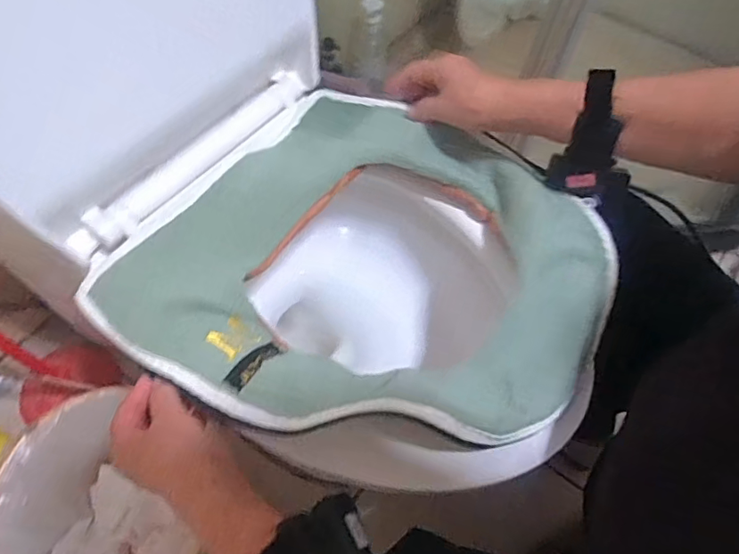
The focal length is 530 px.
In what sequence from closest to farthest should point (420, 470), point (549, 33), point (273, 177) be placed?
1. point (420, 470)
2. point (273, 177)
3. point (549, 33)

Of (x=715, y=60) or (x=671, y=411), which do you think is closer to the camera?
(x=671, y=411)

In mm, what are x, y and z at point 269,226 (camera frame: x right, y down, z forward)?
(-94, -47, 494)

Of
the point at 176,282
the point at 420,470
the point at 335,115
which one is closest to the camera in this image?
the point at 420,470

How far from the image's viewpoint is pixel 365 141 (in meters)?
0.52

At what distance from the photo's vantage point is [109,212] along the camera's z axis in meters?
0.47

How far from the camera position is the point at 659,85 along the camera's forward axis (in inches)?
15.55

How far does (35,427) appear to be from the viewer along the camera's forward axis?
56.0 centimetres

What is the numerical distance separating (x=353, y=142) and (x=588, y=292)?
0.861 feet

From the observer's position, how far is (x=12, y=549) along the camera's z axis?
1.688 feet

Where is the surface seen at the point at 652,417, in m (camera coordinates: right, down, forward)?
(0.272, 0.135, 0.506)

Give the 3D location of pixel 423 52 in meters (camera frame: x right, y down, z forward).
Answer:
(0.126, -0.520, 1.219)

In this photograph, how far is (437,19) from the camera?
1.19 m

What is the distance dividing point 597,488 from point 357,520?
0.25 metres

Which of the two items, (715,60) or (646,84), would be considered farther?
(715,60)

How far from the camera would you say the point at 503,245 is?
1.588 ft

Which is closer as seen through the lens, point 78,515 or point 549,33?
point 78,515

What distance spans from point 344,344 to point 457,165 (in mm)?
298

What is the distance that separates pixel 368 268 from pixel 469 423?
0.32 meters

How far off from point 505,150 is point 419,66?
4.69 inches

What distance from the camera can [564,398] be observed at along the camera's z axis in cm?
42.1

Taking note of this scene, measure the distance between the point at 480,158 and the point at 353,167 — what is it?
126 millimetres

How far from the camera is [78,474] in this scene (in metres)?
0.63
